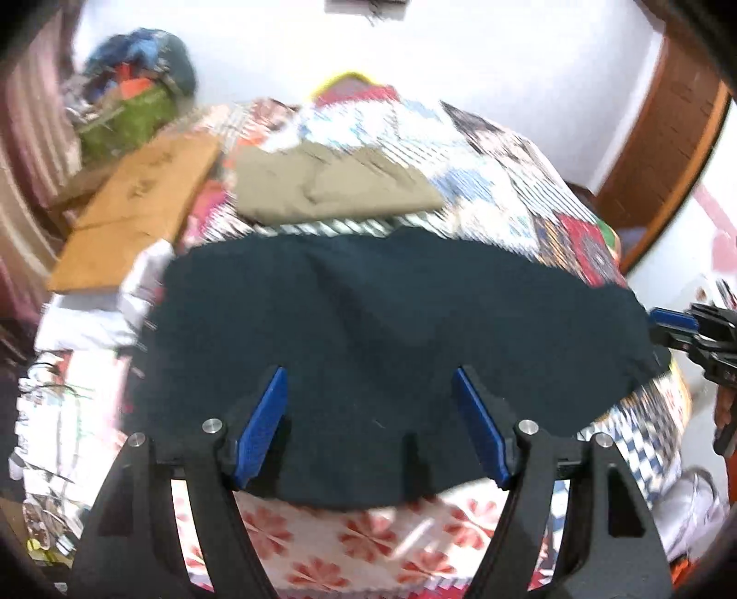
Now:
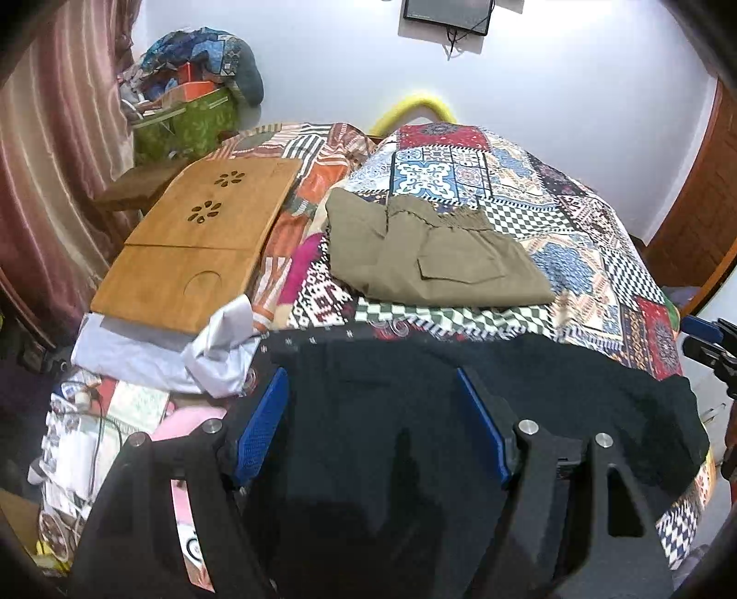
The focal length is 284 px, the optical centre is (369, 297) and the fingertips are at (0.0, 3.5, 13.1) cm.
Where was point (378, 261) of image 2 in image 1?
[271, 194]
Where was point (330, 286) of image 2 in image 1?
[233, 222]
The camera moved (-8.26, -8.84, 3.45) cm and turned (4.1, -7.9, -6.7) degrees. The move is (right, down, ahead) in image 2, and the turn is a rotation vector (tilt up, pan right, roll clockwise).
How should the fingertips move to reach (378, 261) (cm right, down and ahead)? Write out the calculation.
In image 1: (271, 194)
Lens distortion: too large to triangulate
Depth ≈ 35.1 cm
Right of the camera = (x - centre x) × depth / focal length = (378 - 369) × 35.1 / 284 = 1.1 cm
Down from the camera = (y - centre y) × depth / focal length = (261 - 297) × 35.1 / 284 = -4.4 cm
Offset = (right, down, depth) - fingertips = (1.1, -4.4, 35.1) - (0.0, 3.5, 13.1) = (1.1, -7.9, 22.0) cm
Is that point where the fingertips would close? no
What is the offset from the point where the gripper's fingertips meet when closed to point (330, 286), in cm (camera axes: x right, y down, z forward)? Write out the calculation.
In image 1: (233, 222)
Lens distortion: too large to triangulate
Depth ≈ 36.0 cm
Right of the camera ≈ -5.1 cm
Down from the camera ≈ -1.5 cm
Offset = (right, down, depth) - fingertips = (-5.1, -1.5, 36.0) - (0.0, 3.5, 13.1) = (-5.1, -5.0, 22.9) cm
Is that point where the fingertips would close? no
